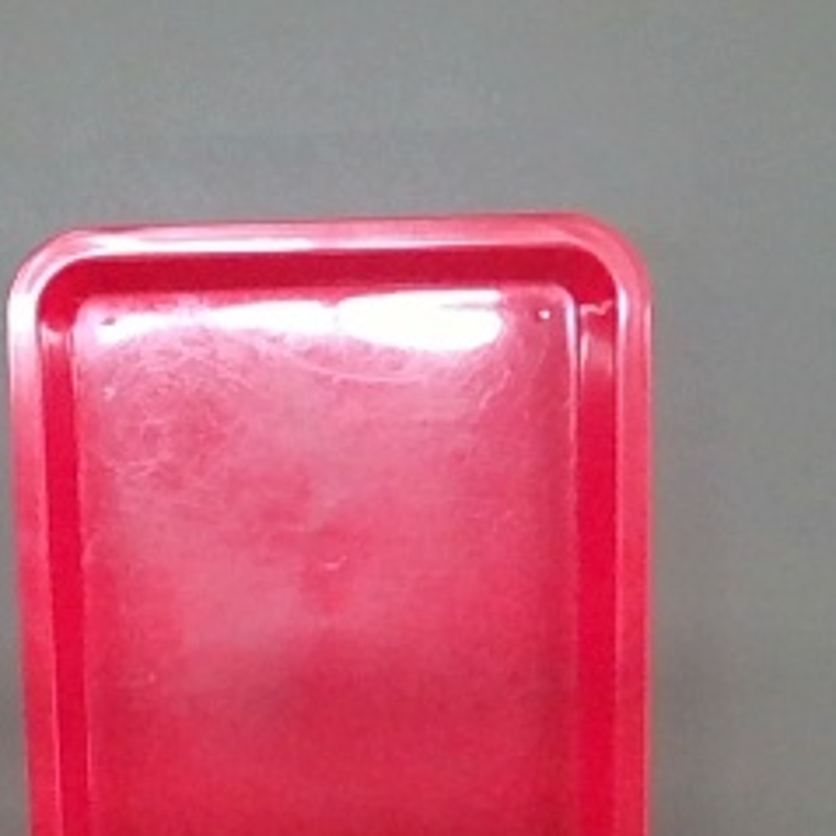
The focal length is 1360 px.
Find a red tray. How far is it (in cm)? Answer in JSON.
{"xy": [334, 463], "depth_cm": 58.9}
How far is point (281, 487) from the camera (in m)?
0.590
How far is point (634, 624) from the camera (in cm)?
56.5
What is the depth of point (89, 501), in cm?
59.2
